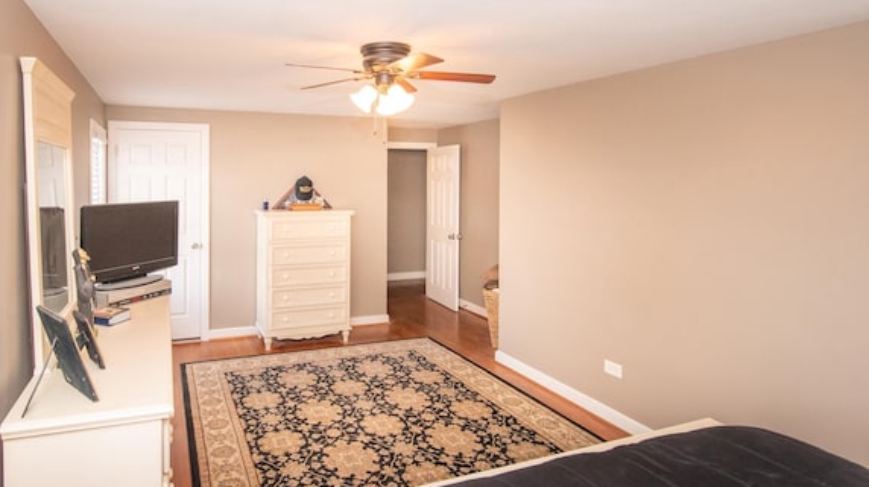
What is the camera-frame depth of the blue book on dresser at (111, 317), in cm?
281.4
